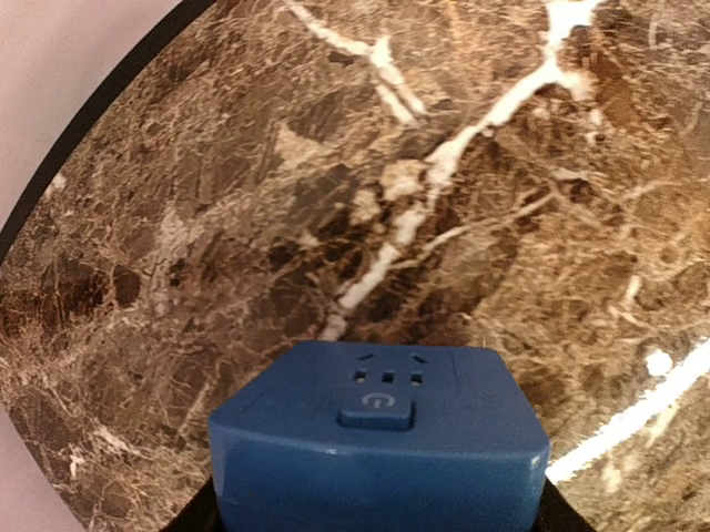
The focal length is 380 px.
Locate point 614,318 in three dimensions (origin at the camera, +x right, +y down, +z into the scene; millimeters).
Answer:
(87, 17, 102)

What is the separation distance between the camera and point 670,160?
0.302ft

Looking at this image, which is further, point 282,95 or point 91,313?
point 91,313

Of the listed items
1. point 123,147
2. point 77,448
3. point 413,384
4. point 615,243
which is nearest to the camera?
point 413,384

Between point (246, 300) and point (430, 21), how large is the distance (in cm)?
11.1

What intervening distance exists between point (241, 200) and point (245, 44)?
2.22 inches

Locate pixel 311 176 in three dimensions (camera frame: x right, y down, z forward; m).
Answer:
(-0.011, -0.028, 0.116)

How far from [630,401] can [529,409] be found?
7.6 cm

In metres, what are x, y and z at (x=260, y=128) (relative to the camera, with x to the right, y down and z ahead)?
(-0.028, -0.046, 0.117)

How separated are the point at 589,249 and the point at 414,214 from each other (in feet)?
0.187

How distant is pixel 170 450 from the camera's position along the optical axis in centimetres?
13.8

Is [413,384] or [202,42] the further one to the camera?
[202,42]

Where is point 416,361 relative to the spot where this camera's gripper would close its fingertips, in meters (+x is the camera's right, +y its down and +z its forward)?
(0.016, -0.030, 0.002)

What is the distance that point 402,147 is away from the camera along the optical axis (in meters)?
0.110

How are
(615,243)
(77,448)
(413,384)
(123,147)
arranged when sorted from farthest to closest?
(77,448) > (123,147) > (615,243) > (413,384)

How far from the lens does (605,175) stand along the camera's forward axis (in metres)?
0.098

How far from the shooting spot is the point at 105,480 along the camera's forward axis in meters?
0.151

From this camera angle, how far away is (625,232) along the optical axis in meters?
0.098

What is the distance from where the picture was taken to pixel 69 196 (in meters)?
0.136

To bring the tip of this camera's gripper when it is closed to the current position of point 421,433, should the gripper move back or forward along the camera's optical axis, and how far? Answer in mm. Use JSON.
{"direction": "back", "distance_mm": 36}

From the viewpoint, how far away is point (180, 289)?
12.8cm

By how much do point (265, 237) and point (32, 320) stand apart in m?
0.145

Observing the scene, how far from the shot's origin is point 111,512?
0.155 metres

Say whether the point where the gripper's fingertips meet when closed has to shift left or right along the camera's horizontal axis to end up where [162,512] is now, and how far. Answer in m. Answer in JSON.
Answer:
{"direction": "left", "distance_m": 0.037}

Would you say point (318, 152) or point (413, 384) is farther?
point (318, 152)

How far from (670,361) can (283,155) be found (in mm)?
153

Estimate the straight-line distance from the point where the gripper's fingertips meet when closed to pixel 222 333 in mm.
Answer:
65
